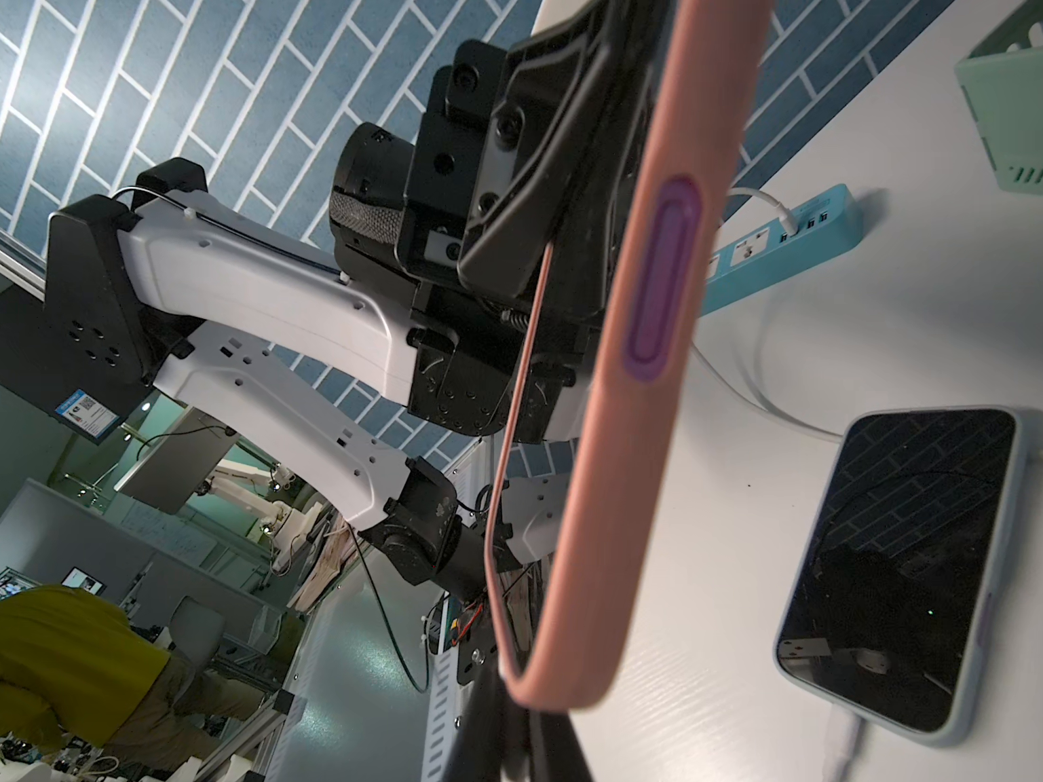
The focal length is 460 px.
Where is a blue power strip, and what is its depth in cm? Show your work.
Pixel: (765, 258)
Edges: (762, 227), (789, 277)
Size in pixels = sqrt((789 - 762)^2 + (277 - 227)^2) = 57 px
True size: about 4.8 cm
Distance from the camera = focal length * true size / size in pixels = 460 * 4.8 / 57 = 38.7 cm
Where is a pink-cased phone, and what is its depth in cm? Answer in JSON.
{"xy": [721, 29], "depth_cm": 5.0}
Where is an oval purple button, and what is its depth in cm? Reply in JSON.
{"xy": [675, 225], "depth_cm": 5.1}
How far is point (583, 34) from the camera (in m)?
0.117
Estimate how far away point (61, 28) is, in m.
0.491
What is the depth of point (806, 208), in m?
0.387
